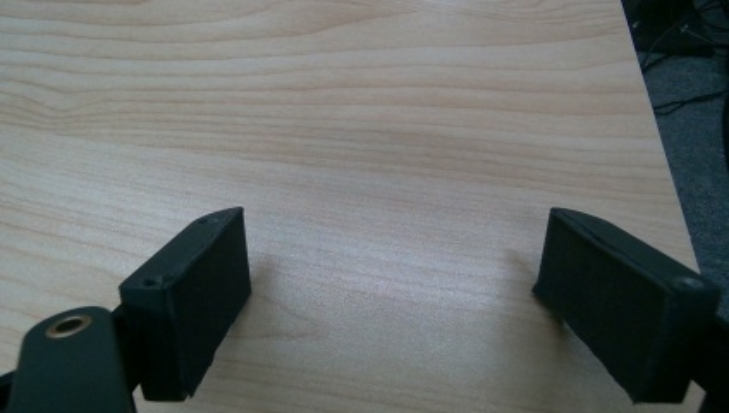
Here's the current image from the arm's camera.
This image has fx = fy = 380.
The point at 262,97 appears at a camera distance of 0.14 metres.
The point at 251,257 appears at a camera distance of 0.11 metres.
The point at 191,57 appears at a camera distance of 0.15 metres.
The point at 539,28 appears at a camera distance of 0.16 metres.
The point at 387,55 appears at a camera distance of 0.15 metres.
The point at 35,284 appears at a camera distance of 0.10 metres.
